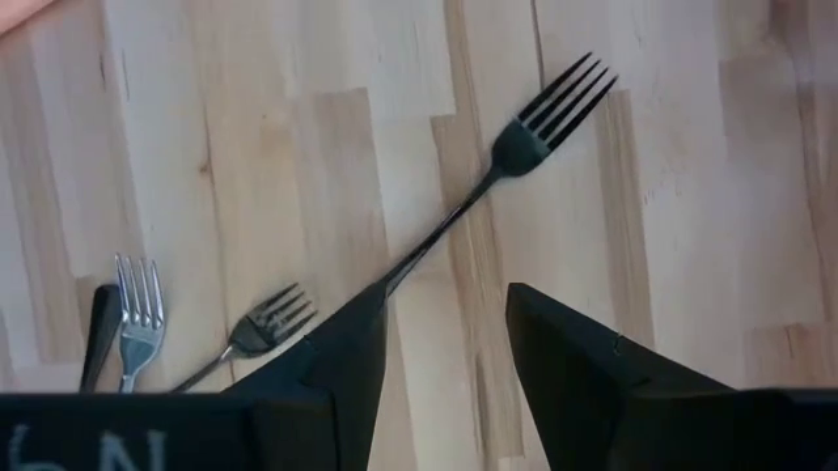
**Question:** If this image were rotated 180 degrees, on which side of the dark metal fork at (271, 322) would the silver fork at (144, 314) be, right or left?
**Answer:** right

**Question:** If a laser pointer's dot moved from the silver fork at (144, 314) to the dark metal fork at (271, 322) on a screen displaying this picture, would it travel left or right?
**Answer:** right

